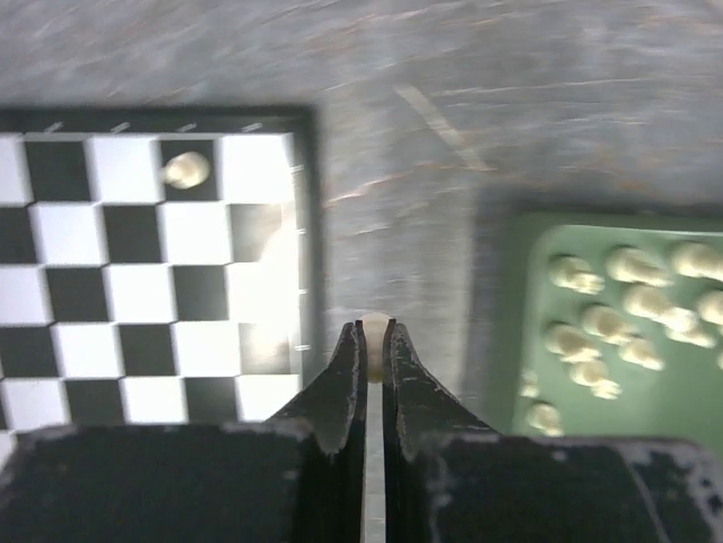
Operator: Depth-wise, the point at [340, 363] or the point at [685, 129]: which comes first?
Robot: When the point at [340, 363] and the point at [685, 129] are compared by distance to the camera, the closer is the point at [340, 363].
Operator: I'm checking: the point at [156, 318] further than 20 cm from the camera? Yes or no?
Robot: yes
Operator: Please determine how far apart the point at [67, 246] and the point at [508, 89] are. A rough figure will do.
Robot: A straight line from the point at [67, 246] to the point at [508, 89] would be 24 cm long.
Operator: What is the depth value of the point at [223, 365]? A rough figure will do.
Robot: The distance from the camera to the point at [223, 365] is 27 cm.
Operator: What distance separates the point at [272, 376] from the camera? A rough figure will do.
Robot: The distance between the lens and the point at [272, 376] is 27 cm.
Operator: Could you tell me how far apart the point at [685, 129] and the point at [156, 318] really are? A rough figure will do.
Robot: Measured point to point, the point at [685, 129] and the point at [156, 318] are 30 cm apart.
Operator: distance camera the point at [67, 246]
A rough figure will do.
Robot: The range from the camera to the point at [67, 246] is 25 cm.
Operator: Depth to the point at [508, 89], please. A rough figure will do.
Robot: The point at [508, 89] has a depth from the camera of 25 cm.
